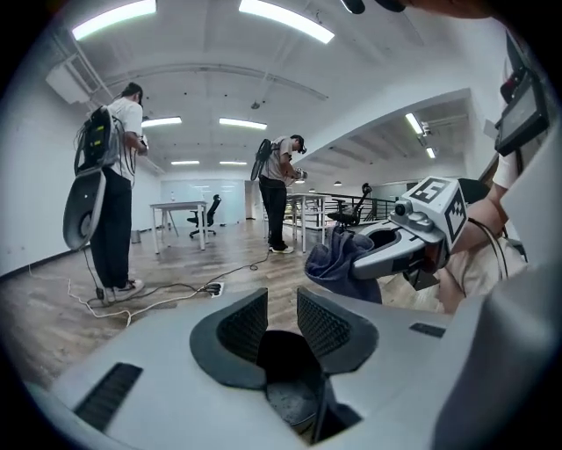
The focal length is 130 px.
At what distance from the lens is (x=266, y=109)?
259.7cm

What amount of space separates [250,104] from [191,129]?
205.5 cm

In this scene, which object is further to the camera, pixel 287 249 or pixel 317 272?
pixel 287 249

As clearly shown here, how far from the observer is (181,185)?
469.2 cm

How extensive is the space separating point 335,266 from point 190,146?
5.790m

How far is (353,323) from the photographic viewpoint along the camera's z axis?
0.050 m

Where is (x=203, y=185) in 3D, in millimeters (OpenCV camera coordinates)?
(-3278, -1650, 4947)

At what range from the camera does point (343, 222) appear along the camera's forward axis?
90.62 inches

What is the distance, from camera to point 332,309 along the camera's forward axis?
0.064 metres

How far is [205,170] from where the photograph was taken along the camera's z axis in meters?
4.976

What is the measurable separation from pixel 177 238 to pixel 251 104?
12.344ft

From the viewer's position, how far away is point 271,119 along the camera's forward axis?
2937 mm

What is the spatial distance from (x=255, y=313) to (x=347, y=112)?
10.054 ft

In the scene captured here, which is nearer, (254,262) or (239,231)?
(254,262)

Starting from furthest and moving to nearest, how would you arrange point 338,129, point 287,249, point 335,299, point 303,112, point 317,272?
point 303,112 → point 338,129 → point 287,249 → point 317,272 → point 335,299

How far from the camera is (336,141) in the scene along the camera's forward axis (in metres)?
2.414

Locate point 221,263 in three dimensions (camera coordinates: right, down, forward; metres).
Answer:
(-0.687, 0.434, 1.410)

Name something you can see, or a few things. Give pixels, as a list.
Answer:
- bin (285,387)
